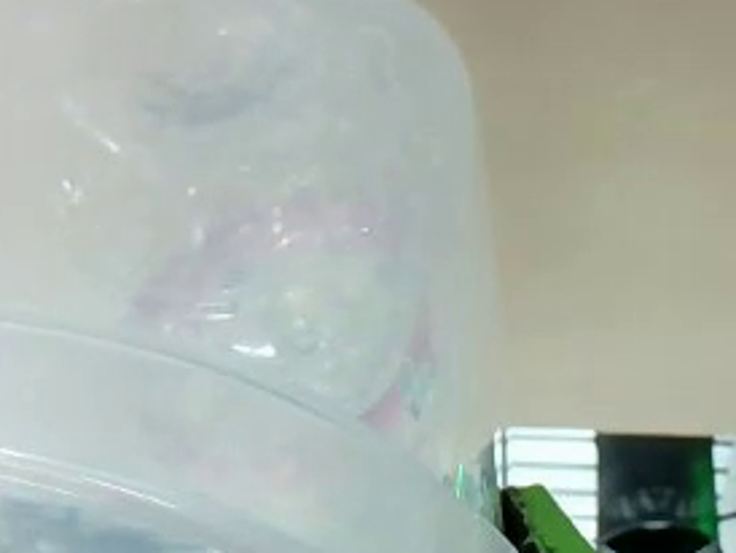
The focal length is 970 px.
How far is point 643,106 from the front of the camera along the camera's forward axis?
30.0 cm

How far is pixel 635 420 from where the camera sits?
397 mm

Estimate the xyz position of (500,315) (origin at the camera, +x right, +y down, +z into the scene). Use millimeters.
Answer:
(51, 15, 371)

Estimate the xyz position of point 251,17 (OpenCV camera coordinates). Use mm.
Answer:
(-35, -75, 275)

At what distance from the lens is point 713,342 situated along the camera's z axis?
1.184ft

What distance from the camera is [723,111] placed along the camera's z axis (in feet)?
0.970

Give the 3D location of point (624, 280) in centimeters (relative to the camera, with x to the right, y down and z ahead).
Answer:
(9.4, 0.1, 34.8)

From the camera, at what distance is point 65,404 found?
0.304 feet

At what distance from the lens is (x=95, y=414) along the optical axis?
0.303ft

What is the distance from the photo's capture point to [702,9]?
10.79 inches

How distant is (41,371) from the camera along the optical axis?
94 mm

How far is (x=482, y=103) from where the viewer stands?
0.311 m
